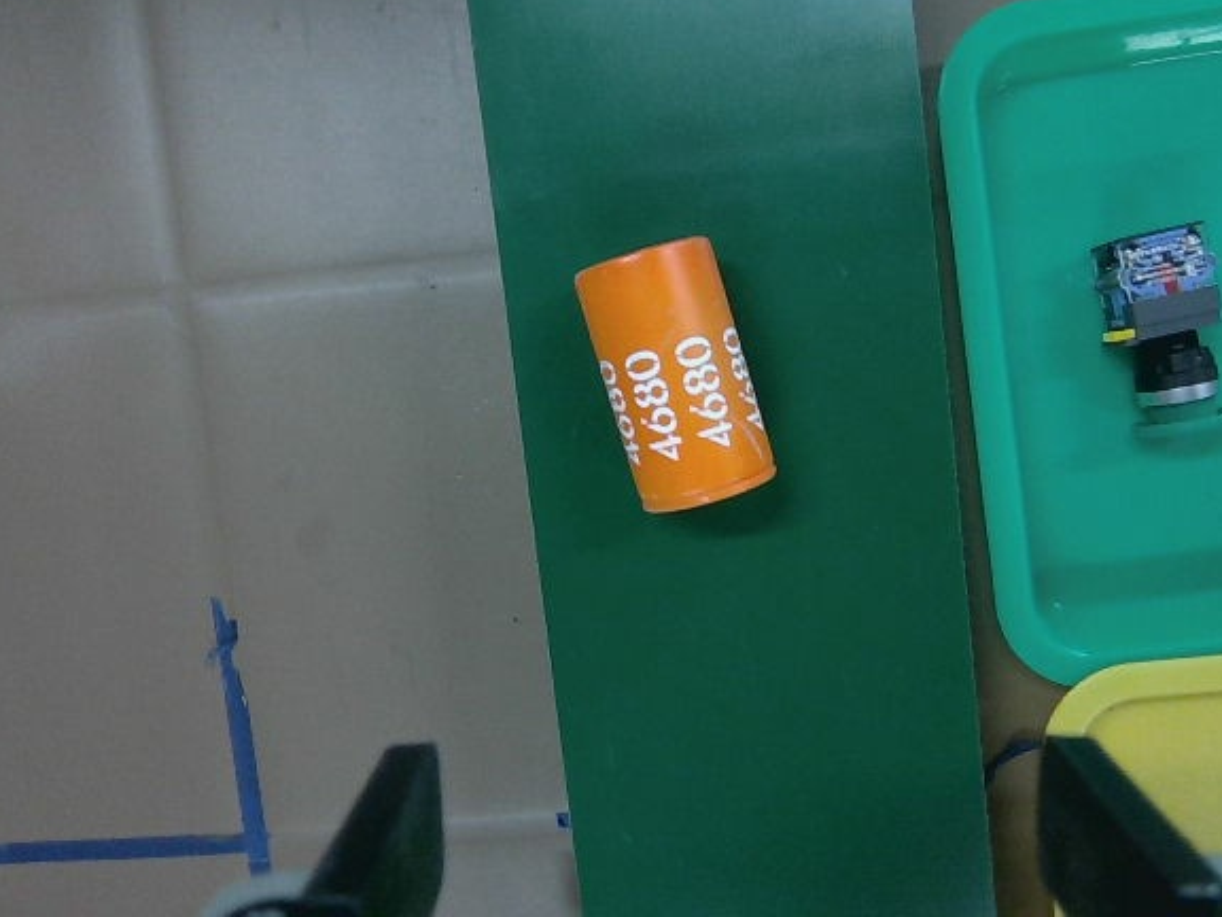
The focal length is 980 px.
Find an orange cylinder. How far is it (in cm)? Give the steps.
Position in the image: (654, 302)
Opposite edges: (638, 252), (714, 500)
Size in the image = sqrt((714 - 638)**2 + (500 - 252)**2) = 259 px
Physical size ~ 8.1 cm
Distance from the camera = focal length * physical size / size in the image = 980 * 8.1 / 259 = 30.6 cm
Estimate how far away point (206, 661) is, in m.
0.43
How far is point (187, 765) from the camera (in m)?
0.44
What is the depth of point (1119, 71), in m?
0.39
